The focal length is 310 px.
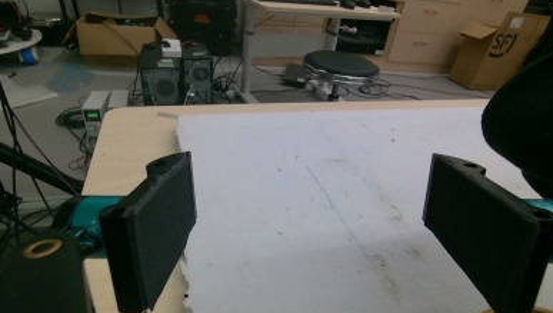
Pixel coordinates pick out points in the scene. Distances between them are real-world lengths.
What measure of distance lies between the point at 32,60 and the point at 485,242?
284.6cm

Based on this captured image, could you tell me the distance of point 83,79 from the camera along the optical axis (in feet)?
6.773

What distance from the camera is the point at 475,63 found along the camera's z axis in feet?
9.029

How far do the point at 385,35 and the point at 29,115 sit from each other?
271.7cm

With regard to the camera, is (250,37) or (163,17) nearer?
(250,37)

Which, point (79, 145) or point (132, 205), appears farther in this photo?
point (79, 145)

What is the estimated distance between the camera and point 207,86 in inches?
65.71

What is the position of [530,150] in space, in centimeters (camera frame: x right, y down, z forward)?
(8.2, -0.2, 9.7)

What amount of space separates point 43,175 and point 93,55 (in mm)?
1553

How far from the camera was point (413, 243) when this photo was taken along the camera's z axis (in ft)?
0.874

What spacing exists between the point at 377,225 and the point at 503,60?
324.1 cm

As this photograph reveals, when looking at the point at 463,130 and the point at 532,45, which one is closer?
the point at 463,130

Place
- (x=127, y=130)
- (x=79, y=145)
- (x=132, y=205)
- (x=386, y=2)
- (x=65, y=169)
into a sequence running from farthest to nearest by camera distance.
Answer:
(x=386, y=2)
(x=79, y=145)
(x=65, y=169)
(x=127, y=130)
(x=132, y=205)

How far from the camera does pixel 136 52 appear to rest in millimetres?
2234

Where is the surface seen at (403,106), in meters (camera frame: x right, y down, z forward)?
(0.223, -0.087, 0.538)

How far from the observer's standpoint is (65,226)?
75 mm

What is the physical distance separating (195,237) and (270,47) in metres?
1.916

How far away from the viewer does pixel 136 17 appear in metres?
2.402

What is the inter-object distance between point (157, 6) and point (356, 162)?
2.771m

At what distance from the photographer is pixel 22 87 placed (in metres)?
1.876

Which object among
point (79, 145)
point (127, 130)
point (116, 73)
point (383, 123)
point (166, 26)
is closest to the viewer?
point (127, 130)

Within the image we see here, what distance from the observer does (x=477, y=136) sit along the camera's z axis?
460 millimetres

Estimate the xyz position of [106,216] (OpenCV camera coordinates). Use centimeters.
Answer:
(-3.5, 1.2, 6.5)
